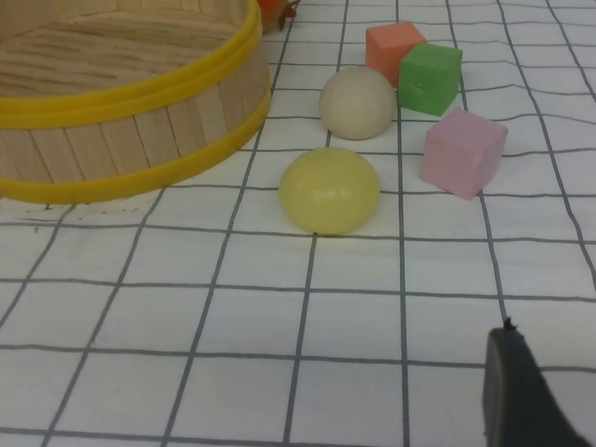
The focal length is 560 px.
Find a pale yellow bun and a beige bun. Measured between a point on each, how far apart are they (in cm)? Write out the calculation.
Pale yellow bun: pixel (329, 189), depth ~ 28.6 cm
Beige bun: pixel (357, 102), depth ~ 35.0 cm
Gap across the image ~ 6.1 cm
Depth gap = 35.0 - 28.6 = 6.4 cm
Total distance = sqrt(gap across the image**2 + depth gap**2) = sqrt(6.1**2 + 6.4**2) = 8.8 cm
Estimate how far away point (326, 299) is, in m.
0.273
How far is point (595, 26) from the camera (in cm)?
47.4
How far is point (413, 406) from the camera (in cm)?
23.1
